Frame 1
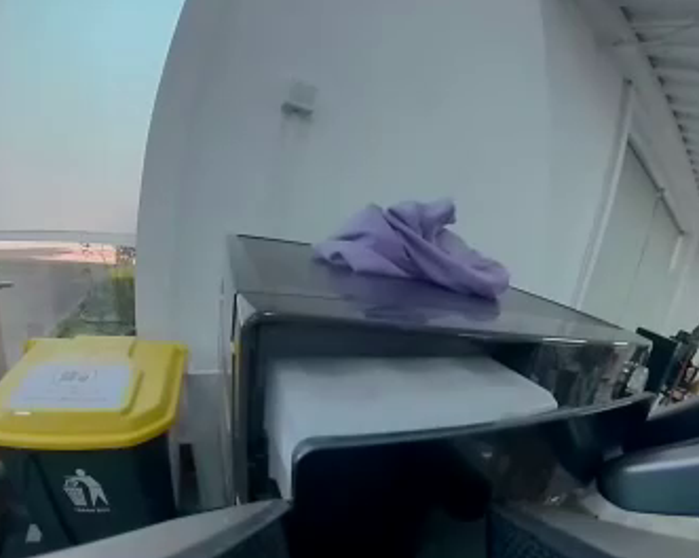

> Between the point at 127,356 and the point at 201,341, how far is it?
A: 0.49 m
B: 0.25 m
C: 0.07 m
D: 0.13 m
B
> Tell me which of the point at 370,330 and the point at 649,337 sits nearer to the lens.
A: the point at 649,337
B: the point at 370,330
B
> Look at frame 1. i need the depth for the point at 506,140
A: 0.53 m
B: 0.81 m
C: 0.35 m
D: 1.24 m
D
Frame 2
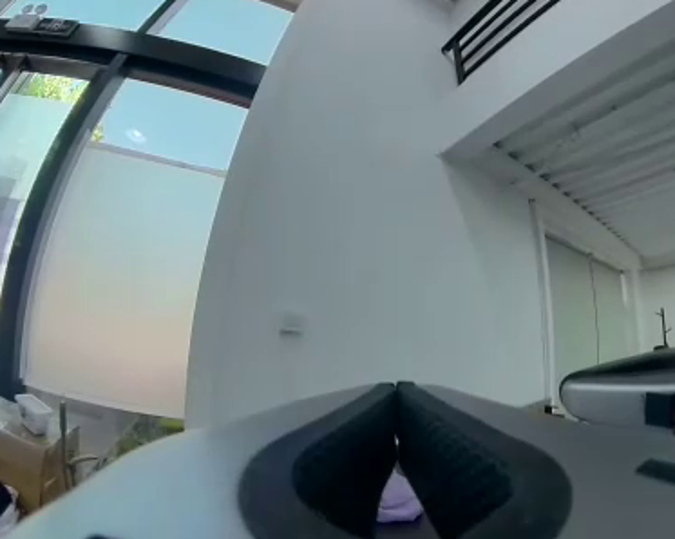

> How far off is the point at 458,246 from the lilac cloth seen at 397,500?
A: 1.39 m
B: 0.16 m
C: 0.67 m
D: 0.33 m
A
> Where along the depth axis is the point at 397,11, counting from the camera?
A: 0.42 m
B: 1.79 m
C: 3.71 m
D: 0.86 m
B
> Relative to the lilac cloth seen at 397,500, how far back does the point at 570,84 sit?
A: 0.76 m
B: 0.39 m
B
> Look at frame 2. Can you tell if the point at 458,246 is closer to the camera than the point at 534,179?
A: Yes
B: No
A
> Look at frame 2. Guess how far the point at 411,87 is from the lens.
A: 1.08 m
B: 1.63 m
B
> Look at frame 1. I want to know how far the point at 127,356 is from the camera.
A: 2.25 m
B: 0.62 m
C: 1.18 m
B
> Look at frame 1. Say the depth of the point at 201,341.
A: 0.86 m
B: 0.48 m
A
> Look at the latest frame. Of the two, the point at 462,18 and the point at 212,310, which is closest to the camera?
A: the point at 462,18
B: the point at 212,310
B
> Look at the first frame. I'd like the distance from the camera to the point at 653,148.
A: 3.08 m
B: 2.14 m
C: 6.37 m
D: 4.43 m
B
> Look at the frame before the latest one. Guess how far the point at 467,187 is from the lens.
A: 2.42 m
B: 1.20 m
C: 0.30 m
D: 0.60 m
B
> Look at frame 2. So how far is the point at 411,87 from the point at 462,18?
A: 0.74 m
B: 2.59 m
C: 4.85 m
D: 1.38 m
D
